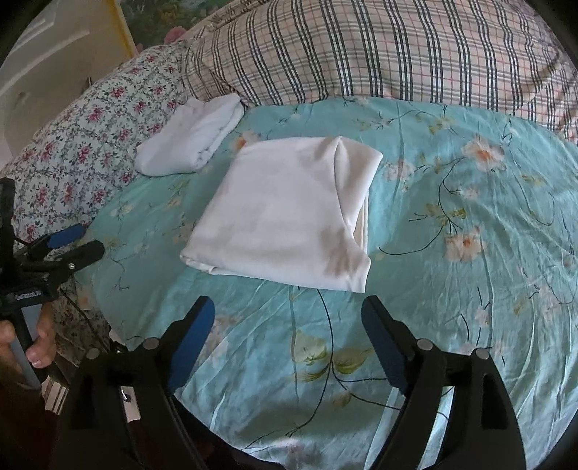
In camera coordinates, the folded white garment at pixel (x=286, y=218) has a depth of 28.7 centimetres.
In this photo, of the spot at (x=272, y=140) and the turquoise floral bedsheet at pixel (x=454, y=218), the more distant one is the spot at (x=272, y=140).
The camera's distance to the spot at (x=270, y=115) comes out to 60.3 centimetres.
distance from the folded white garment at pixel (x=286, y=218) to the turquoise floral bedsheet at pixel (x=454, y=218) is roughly 23.8 centimetres
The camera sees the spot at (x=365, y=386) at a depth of 16.4 centimetres.
